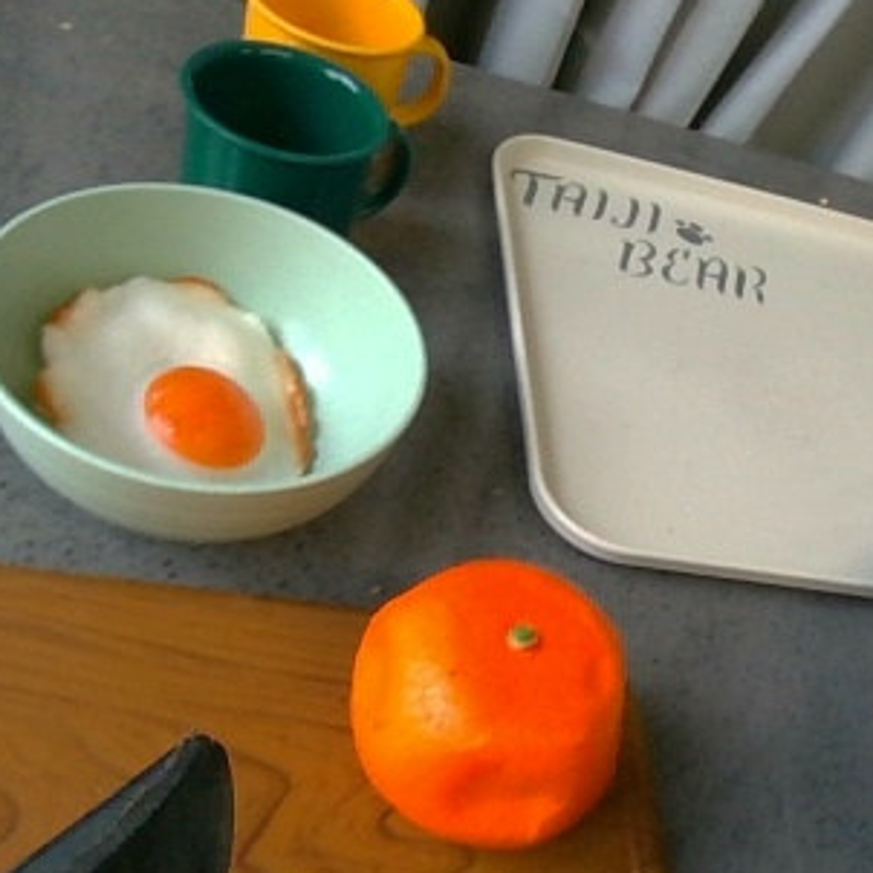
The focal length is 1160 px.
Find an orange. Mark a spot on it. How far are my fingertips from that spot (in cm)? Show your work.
Where the fingertips would meet: at (682, 780), depth: about 10.2 cm
Orange: at (489, 677), depth: about 27.6 cm
Ahead = object depth - fingertip depth = 27.6 - 10.2 = 17.4 cm
Right of the fingertips: about -3.1 cm
Down from the fingertips: about 1.2 cm
Straight-line distance = sqrt(ahead^2 + right^2 + down^2) = sqrt(17.4^2 + (-3.1)^2 + 1.2^2) = 17.7 cm
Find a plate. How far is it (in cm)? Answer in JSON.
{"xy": [787, 391], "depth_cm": 51.6}
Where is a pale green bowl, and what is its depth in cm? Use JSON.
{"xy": [284, 267], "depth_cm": 39.1}
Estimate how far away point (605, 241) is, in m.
0.543
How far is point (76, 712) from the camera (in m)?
0.292
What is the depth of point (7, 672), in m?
0.292
